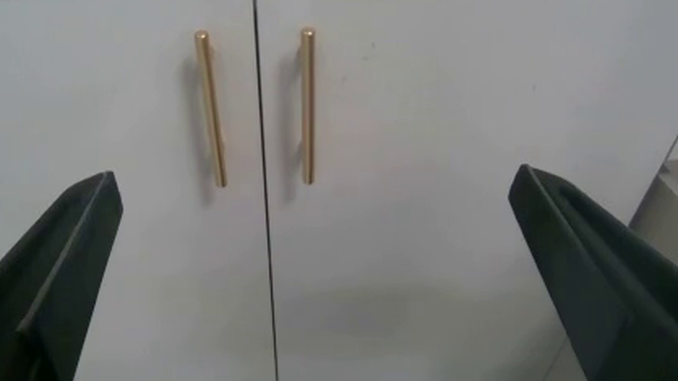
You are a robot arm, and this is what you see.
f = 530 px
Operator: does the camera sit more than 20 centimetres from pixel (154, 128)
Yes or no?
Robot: yes
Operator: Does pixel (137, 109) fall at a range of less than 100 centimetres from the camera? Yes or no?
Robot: yes
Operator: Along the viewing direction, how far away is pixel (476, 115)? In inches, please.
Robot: 18.5 inches from the camera.
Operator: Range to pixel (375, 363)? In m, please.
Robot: Depth: 0.716 metres.
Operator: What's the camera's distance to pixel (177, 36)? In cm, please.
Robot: Approximately 38.6 centimetres.
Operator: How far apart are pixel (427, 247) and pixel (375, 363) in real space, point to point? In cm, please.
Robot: 22.9 centimetres
